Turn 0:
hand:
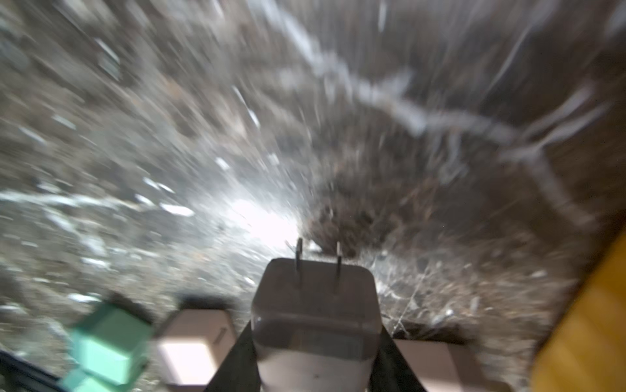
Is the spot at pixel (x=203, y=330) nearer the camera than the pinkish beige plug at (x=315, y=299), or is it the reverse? The pinkish beige plug at (x=315, y=299)
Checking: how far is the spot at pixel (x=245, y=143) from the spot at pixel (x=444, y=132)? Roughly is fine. 9 cm
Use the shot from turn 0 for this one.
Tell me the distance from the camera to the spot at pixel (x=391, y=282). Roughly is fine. 12 cm
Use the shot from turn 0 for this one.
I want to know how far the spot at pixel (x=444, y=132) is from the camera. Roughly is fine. 10 cm
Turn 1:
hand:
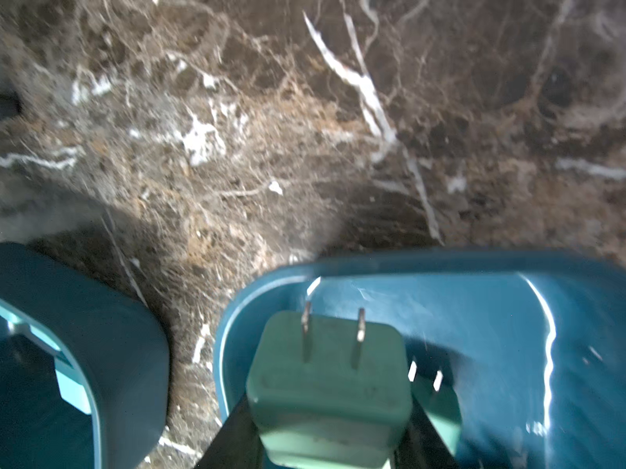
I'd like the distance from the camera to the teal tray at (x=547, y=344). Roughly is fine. 12 cm
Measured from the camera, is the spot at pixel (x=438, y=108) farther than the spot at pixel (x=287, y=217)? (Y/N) N
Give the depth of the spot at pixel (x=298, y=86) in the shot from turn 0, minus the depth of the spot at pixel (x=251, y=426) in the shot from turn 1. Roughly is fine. 3 cm
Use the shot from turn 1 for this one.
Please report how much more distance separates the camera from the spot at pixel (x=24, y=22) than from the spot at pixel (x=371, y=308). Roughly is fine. 7 cm
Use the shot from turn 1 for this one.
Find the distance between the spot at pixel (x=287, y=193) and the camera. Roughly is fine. 16 cm
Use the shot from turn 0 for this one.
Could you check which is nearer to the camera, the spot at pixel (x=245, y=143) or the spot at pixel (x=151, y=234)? The spot at pixel (x=245, y=143)
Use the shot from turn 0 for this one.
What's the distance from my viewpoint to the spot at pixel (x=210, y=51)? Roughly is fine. 10 cm
